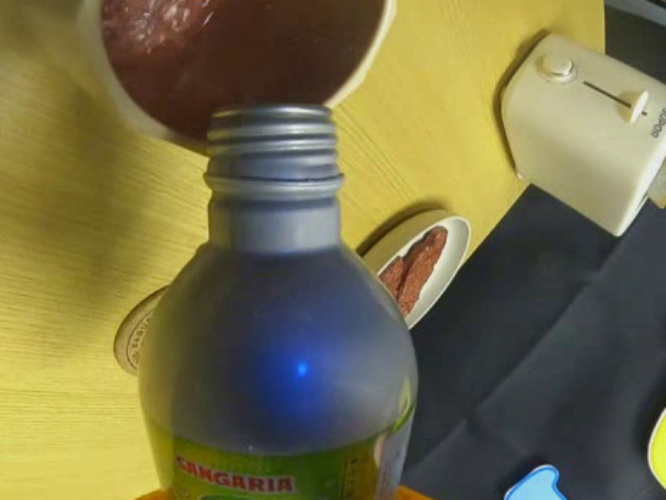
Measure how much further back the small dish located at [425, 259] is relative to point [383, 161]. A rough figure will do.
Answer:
15 cm.
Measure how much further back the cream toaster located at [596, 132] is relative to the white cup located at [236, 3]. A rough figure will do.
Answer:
21 cm.
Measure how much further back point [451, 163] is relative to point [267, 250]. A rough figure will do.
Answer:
37 cm.
